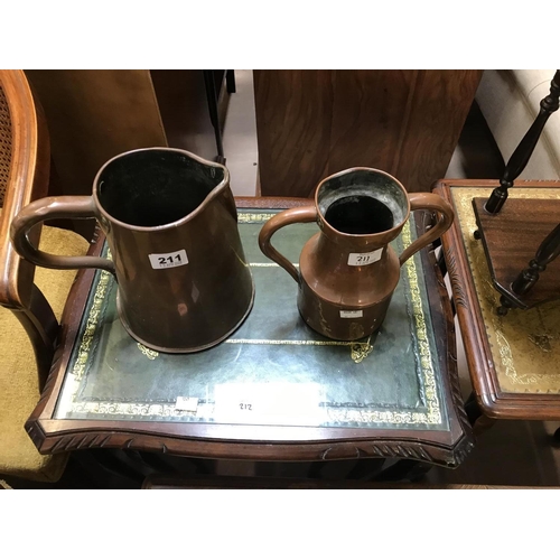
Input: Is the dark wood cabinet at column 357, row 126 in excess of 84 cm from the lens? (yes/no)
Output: yes
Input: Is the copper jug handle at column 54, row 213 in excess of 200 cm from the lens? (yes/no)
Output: no
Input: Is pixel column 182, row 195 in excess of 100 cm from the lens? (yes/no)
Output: no
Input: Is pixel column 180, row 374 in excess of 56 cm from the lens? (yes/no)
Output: yes
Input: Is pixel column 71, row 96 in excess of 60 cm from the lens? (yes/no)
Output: yes
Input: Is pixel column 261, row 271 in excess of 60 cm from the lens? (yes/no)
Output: yes
